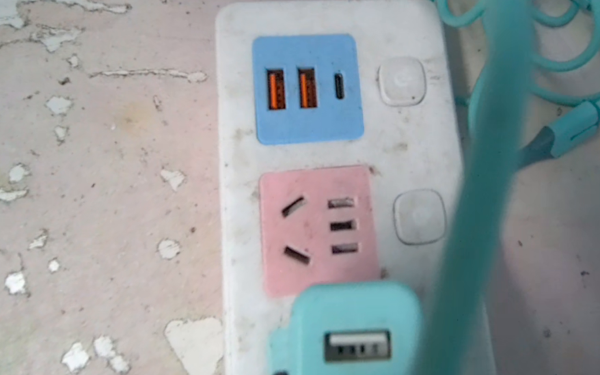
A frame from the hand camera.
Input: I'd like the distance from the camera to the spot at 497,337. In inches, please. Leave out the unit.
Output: 6.6
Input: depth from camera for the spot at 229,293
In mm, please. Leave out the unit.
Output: 124
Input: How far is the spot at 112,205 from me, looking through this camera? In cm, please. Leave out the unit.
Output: 17.3
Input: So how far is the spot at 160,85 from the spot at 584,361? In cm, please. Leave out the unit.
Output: 18.5
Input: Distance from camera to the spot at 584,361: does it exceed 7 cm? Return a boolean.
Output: true
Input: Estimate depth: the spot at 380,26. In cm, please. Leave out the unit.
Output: 13.4
